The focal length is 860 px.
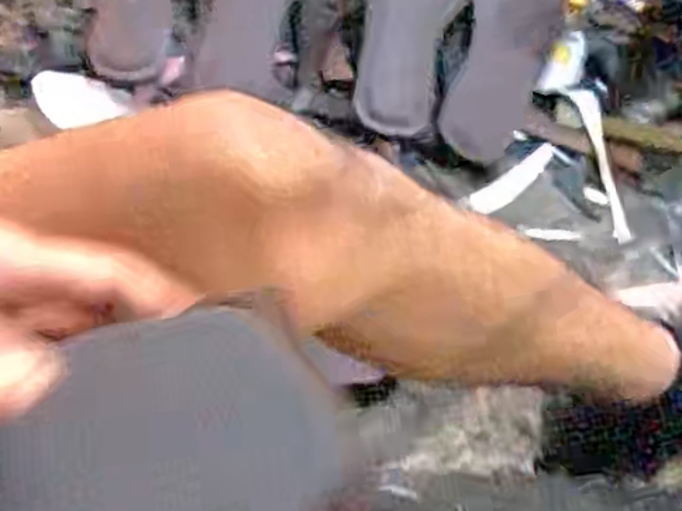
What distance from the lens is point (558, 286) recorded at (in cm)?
47.4

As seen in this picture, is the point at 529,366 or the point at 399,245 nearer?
the point at 399,245

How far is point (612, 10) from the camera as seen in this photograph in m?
0.82

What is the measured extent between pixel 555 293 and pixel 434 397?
0.667 feet

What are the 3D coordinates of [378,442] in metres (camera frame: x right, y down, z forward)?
(0.027, 0.137, 0.640)

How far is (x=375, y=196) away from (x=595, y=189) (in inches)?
18.55

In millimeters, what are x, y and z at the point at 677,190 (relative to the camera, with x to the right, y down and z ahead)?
(295, -58, 774)

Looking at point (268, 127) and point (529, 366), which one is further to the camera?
point (529, 366)

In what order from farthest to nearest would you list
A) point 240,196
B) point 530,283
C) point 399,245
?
point 530,283, point 399,245, point 240,196

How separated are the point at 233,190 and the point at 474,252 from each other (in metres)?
0.14

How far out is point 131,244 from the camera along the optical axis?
0.962 feet

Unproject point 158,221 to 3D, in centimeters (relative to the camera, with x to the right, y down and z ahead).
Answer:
(-6.4, -1.2, 29.7)

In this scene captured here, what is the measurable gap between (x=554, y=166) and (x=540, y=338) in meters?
0.33

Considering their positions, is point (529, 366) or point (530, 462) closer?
point (529, 366)

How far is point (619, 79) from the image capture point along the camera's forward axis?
81.4cm

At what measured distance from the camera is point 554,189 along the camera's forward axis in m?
0.76

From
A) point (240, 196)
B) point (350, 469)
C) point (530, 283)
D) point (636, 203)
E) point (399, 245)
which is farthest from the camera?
point (636, 203)

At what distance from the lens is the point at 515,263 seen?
1.442ft

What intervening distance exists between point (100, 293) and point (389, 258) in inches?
4.95

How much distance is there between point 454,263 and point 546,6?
1.638 ft

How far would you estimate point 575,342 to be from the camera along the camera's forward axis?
49.5 centimetres

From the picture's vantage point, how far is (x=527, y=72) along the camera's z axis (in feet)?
2.62

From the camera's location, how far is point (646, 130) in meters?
0.80
